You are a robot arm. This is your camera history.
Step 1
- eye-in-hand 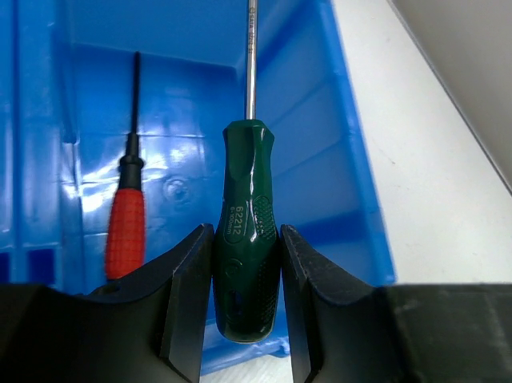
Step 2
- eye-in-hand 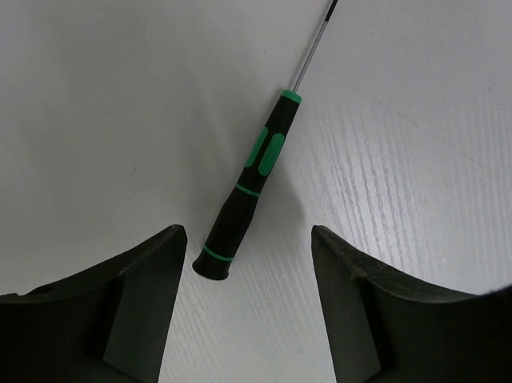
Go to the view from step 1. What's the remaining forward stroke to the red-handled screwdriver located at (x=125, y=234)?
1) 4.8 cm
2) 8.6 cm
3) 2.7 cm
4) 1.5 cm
4
